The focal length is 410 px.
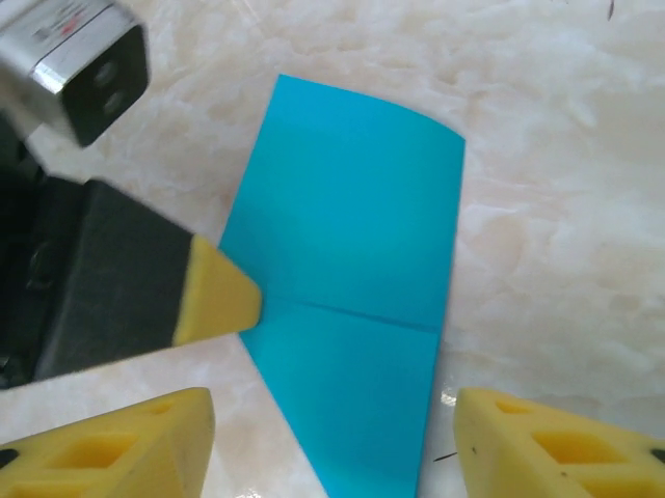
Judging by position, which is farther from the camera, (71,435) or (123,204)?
(123,204)

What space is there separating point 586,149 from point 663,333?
0.081 m

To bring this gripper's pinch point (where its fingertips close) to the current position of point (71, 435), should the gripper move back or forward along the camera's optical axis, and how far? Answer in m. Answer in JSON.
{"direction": "back", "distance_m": 0.024}

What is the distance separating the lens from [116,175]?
0.299m

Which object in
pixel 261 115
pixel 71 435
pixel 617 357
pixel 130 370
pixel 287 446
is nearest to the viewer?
pixel 71 435

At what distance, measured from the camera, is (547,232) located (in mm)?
170

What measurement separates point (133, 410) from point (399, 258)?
5.15 inches

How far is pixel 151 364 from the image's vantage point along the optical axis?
222 millimetres

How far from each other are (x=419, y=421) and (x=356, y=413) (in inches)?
0.97

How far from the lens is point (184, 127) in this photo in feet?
0.948

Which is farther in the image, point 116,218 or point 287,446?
point 287,446

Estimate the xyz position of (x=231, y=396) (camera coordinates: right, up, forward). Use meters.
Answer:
(-0.049, -0.069, 0.196)

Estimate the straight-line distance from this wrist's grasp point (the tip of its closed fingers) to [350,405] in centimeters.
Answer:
7.8

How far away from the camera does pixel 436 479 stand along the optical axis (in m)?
0.151

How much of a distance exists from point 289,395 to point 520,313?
10.0cm

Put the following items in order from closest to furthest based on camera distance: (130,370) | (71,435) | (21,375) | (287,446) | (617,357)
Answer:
1. (71,435)
2. (21,375)
3. (617,357)
4. (287,446)
5. (130,370)

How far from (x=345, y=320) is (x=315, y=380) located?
0.029m

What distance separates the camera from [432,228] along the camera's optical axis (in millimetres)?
188

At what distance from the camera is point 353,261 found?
190 mm

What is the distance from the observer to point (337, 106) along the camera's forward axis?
23.1 centimetres

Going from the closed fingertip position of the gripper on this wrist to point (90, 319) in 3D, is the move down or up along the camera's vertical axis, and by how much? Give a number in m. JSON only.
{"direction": "up", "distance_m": 0.018}

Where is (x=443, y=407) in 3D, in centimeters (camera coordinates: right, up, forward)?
(4.3, -6.1, 16.0)

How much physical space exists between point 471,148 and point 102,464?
188 millimetres

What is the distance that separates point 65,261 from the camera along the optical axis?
0.108 m

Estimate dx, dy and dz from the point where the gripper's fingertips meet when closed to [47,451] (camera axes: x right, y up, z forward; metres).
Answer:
(-0.046, 0.004, -0.029)

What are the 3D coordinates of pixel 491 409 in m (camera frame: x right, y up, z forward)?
(0.030, -0.030, 0.077)

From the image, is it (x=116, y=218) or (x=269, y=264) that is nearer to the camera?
(x=116, y=218)
